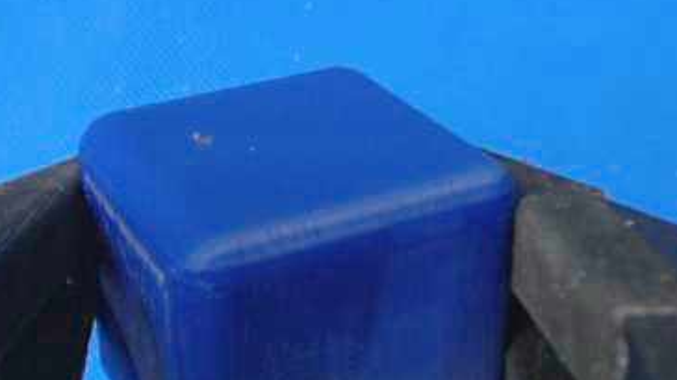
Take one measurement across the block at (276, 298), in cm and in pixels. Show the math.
True size ≈ 4.5 cm
Edge pixels: (102, 333), (509, 252)
Size in pixels = √((509 - 102)² + (333 - 252)²) = 415 px
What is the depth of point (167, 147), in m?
0.123
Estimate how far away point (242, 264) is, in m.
0.104
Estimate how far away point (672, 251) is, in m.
0.110
